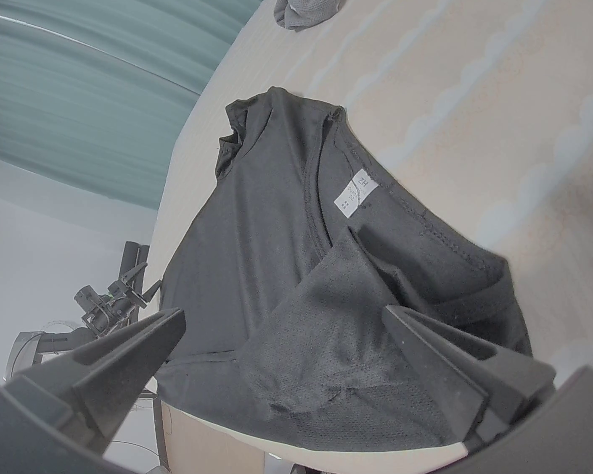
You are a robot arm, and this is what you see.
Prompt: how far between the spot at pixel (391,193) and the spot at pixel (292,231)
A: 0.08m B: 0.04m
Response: A

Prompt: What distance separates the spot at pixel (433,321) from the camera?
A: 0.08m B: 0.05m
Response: A

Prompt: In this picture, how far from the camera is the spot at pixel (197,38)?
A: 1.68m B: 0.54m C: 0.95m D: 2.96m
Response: C

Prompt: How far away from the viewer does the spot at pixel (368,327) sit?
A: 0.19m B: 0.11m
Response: B

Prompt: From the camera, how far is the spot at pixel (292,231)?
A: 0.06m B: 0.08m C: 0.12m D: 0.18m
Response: D

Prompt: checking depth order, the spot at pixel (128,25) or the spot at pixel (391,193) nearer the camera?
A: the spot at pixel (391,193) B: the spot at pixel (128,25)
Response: A

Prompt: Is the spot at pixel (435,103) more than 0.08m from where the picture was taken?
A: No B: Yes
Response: B

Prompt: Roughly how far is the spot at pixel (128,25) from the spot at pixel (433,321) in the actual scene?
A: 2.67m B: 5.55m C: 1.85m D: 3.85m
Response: C

